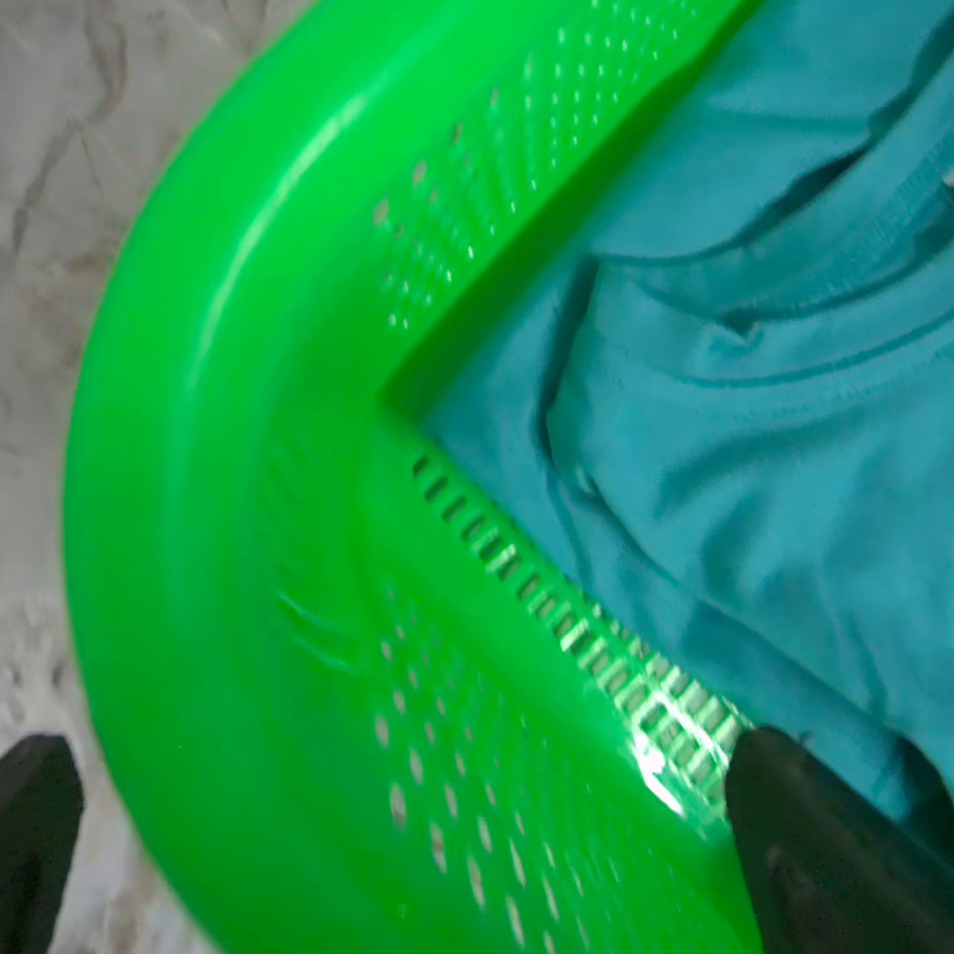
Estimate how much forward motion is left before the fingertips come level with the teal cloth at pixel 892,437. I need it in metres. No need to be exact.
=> 0.07 metres
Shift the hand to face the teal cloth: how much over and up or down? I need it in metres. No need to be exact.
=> 0.11 metres right; 0.01 metres up
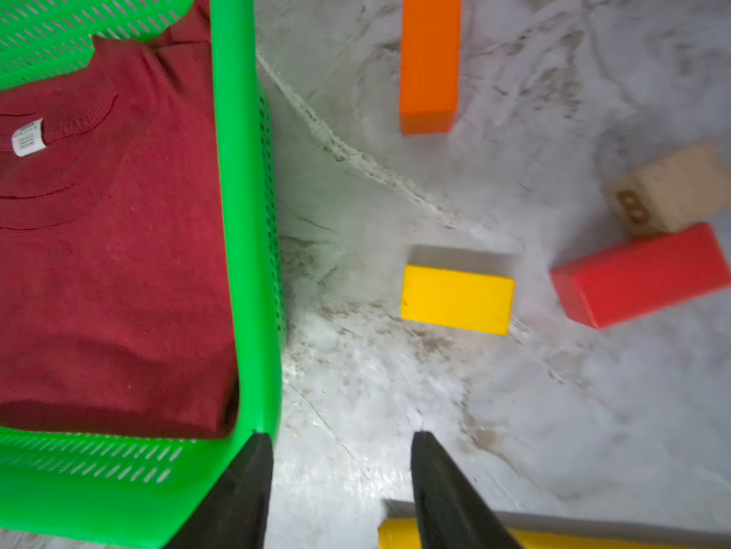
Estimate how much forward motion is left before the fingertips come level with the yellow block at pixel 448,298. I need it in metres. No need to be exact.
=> 0.09 metres
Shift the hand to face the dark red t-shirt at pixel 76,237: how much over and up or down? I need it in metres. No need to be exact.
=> 0.18 metres left; 0.02 metres up
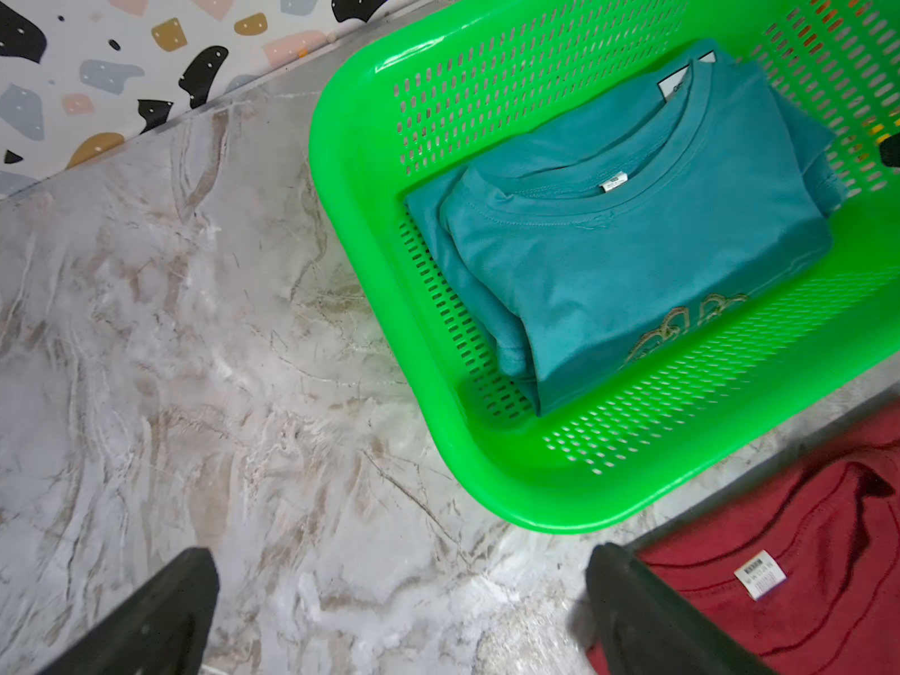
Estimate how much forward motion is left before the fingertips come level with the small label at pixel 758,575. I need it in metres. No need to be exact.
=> 0.10 metres
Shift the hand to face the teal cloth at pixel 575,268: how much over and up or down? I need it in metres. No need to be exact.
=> 0.12 metres right; 0.02 metres up
